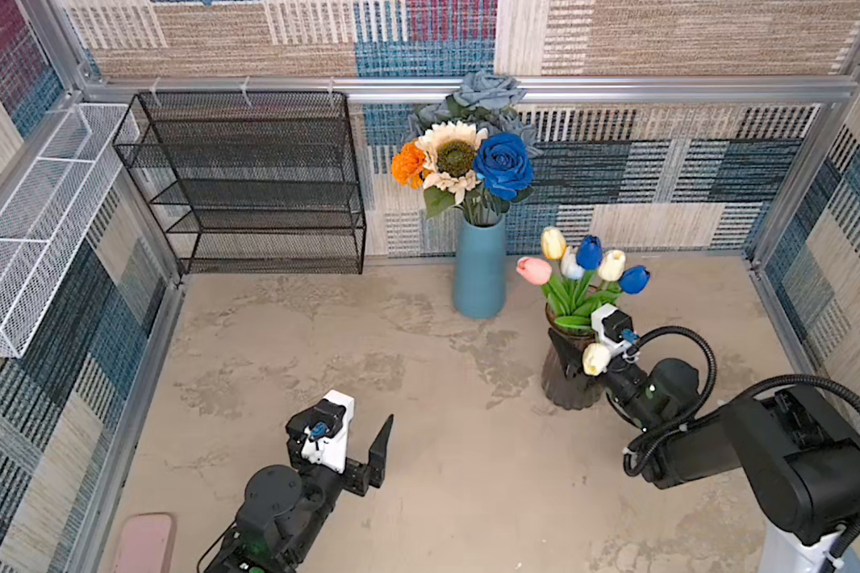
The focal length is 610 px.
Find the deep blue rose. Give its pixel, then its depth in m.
(507, 163), 0.706 m
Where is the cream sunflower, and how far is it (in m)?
(451, 157), 0.780 m
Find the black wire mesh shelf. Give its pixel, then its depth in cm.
(252, 183), 113.0 cm
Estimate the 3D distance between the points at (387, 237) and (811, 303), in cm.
81.2
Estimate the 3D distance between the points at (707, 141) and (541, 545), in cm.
75.4
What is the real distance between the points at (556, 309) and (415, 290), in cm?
39.9
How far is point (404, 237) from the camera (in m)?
1.240
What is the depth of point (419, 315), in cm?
115.0
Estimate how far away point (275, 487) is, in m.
0.615
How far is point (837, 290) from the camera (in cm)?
105.2
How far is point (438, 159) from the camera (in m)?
0.774
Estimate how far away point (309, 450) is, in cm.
71.4
